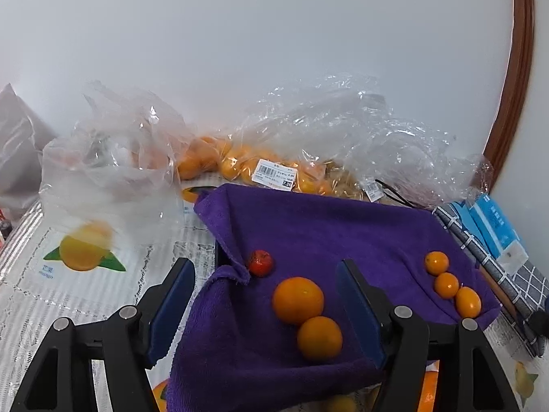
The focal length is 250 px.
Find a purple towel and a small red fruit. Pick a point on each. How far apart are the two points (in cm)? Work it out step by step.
Purple towel: pixel (239, 367), depth: about 12.2 cm
Small red fruit: pixel (259, 264), depth: about 21.0 cm
Offset in the image plane: about 4.3 cm
Depth offset = 21.0 - 12.2 = 8.8 cm
Straight-line distance = sqrt(offset in the image plane^2 + depth offset^2) = sqrt(4.3^2 + 8.8^2) = 9.8 cm
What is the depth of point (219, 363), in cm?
11.5
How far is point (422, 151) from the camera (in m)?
0.43
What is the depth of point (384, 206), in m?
0.32
